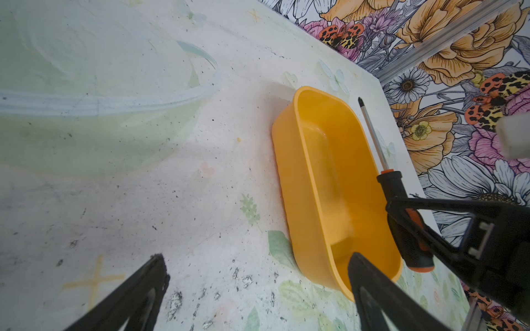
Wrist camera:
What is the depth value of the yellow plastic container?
about 32.1 cm

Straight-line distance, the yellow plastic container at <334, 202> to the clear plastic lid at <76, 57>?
about 36.9 cm

